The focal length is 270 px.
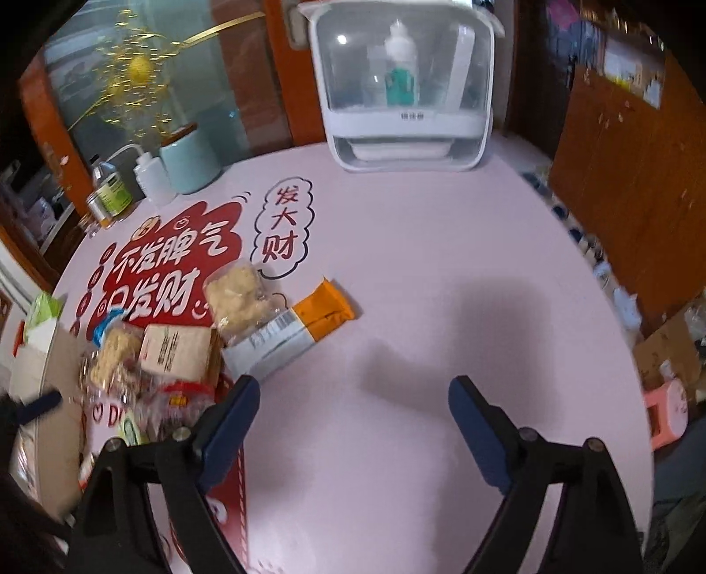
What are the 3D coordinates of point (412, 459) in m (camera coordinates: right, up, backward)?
(0.045, -0.122, -0.182)

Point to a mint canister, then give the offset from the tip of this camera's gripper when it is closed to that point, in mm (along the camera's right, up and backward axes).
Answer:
(189, 159), offset (-321, 317, -268)

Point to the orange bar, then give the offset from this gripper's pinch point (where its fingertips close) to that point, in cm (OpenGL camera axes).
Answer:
[300, 335], offset (-4.8, 0.9, -10.4)

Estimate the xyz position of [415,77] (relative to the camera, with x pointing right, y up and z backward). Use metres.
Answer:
(0.088, 0.323, -0.278)

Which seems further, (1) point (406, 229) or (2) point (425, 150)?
(2) point (425, 150)

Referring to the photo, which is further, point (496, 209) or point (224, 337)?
point (496, 209)

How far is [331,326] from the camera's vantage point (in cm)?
24.7

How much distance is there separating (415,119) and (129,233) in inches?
23.56

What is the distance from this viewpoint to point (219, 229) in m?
0.36

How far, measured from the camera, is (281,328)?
0.24m

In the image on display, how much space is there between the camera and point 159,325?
0.26m

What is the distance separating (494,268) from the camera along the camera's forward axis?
0.899ft

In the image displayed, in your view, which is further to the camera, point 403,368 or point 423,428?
point 403,368

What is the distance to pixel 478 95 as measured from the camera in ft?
0.88

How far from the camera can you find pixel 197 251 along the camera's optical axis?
0.34 m

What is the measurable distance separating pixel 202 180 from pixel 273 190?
19.1 cm

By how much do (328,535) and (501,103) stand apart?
337.1 cm

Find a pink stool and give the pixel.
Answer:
(668, 408)

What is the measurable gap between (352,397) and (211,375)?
0.449 feet

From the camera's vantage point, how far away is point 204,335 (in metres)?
0.25
